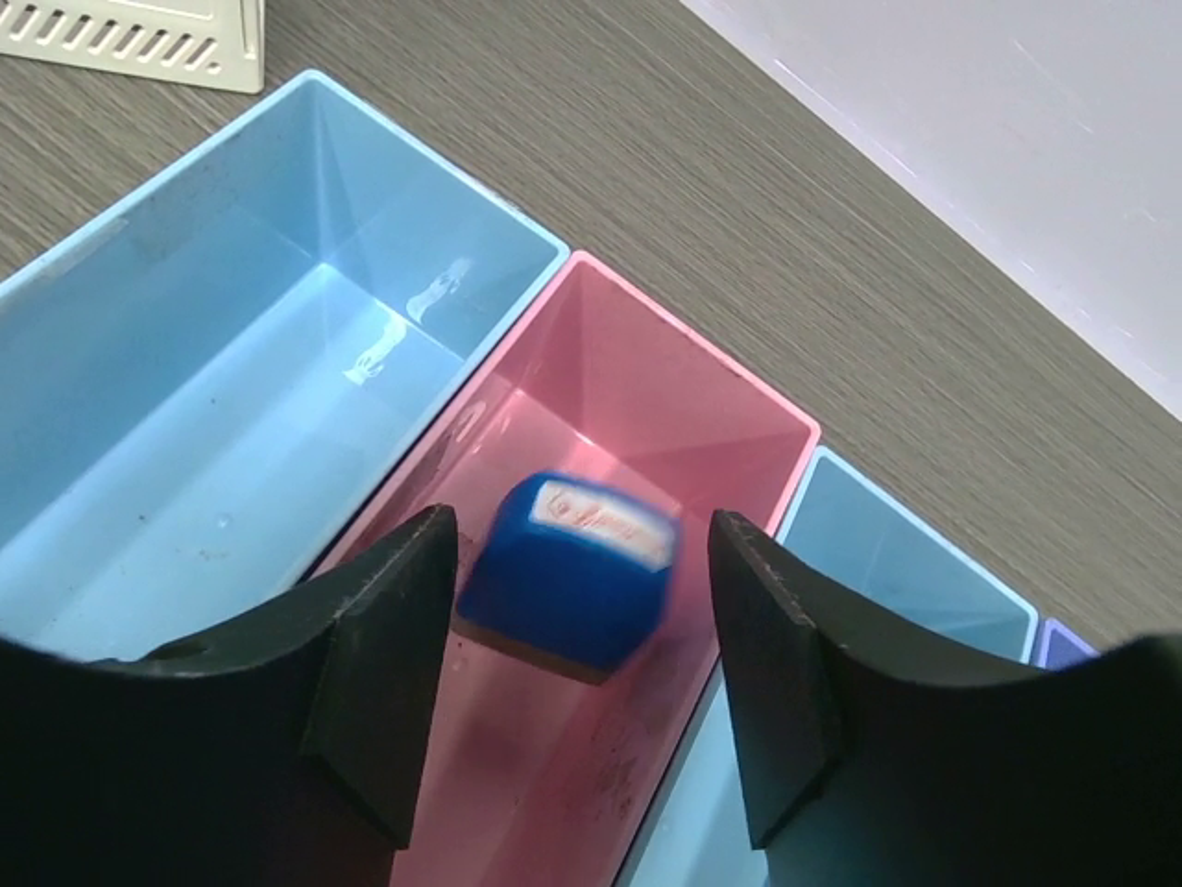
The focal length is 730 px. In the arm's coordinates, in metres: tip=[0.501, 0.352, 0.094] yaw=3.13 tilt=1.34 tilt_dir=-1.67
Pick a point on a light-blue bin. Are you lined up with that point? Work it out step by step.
Light-blue bin: pixel (235, 350)
Where the gripper would land if lowered vertically: (580, 530)
Gap right in the image ≈ -0.083 m
Gap up in the image ≈ 0.063 m
Image right, in the arm's axes = (cos(yaw), sin(yaw)) = (cos(3.13), sin(3.13)) = (-1.000, 0.012)
Image up, in the arm's axes = (-sin(yaw), cos(yaw)) = (-0.012, -1.000)
Move = gap right × image right + gap up × image up = -0.083 × (-1.000, 0.012) + 0.063 × (-0.012, -1.000) = (0.082, -0.064) m
New position = tip + move = (0.501, 0.352) + (0.082, -0.064) = (0.583, 0.288) m
Length of the move = √(0.082² + (-0.064)²) = 0.104 m
Lined up (within 0.02 m)? 0.104 ≥ 0.02, so no
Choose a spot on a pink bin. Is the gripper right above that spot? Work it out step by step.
Pink bin: pixel (601, 388)
Where the gripper would land if lowered vertically: (580, 530)
Gap right in the image ≈ 0.017 m
Gap up in the image ≈ 0.055 m
Image right, in the arm's axes = (cos(yaw), sin(yaw)) = (cos(3.13), sin(3.13)) = (-1.000, 0.012)
Image up, in the arm's axes = (-sin(yaw), cos(yaw)) = (-0.012, -1.000)
Move = gap right × image right + gap up × image up = 0.017 × (-1.000, 0.012) + 0.055 × (-0.012, -1.000) = (-0.018, -0.055) m
New position = tip + move = (0.501, 0.352) + (-0.018, -0.055) = (0.483, 0.297) m
Length of the move = √((-0.018)² + (-0.055)²) = 0.058 m
Lined up (within 0.02 m)? 0.058 ≥ 0.02, so no
